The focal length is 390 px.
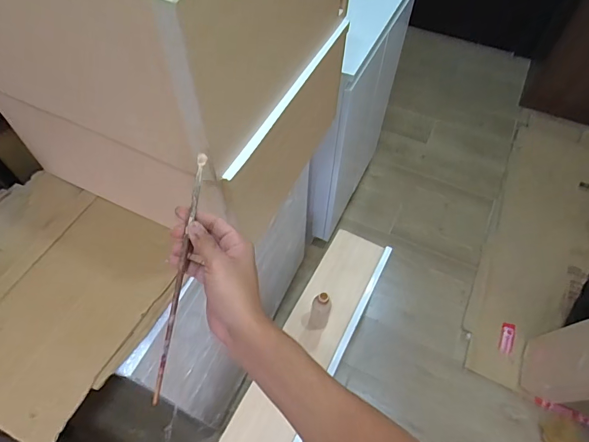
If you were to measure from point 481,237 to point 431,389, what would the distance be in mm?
736

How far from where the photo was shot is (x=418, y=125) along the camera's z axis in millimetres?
2113

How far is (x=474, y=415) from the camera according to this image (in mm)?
1373

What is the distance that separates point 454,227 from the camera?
5.963 feet

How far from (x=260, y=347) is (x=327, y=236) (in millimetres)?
1270

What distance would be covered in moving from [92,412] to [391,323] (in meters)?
1.118

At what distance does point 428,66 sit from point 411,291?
1405 millimetres

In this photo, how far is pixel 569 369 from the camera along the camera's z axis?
1350mm

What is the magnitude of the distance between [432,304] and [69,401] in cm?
133.8

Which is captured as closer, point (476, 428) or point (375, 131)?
point (476, 428)

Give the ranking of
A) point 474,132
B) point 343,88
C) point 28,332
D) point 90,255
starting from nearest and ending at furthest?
point 28,332
point 90,255
point 343,88
point 474,132

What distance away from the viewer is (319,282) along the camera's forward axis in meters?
1.248

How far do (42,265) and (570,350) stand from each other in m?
1.571

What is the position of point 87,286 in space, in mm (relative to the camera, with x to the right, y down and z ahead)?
(-338, 107, 644)

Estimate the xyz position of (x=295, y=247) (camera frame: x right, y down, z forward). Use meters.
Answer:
(0.004, 0.096, 1.411)

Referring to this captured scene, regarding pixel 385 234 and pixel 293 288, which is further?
pixel 385 234

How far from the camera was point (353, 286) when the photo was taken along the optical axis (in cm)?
123.5

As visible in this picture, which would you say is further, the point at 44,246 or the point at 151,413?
the point at 151,413

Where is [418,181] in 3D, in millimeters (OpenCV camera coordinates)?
(616, -198, 1969)

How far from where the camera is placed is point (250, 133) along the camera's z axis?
0.528 m

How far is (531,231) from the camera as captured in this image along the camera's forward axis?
188.2 centimetres

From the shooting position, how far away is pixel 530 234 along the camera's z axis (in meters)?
1.854

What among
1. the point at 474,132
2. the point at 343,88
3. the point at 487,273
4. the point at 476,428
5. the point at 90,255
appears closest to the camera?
the point at 90,255
